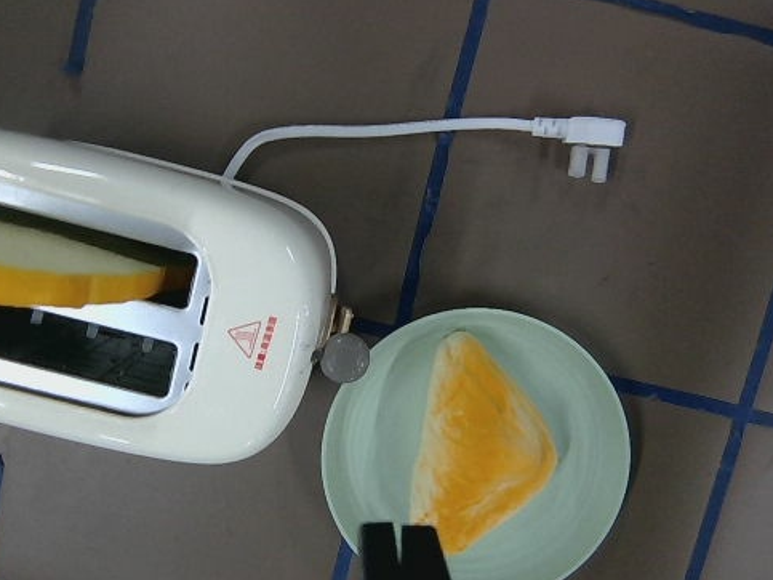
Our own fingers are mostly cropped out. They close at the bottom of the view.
Relative to where the hand is now, is the toaster @ <189, 374> left or right? Answer in JSON. Answer: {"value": "left"}
I need the approach-axis distance from the fingertips to the toaster @ <189, 374>. In centimetres, please. Answer in JSON. Answer: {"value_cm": 18.3}
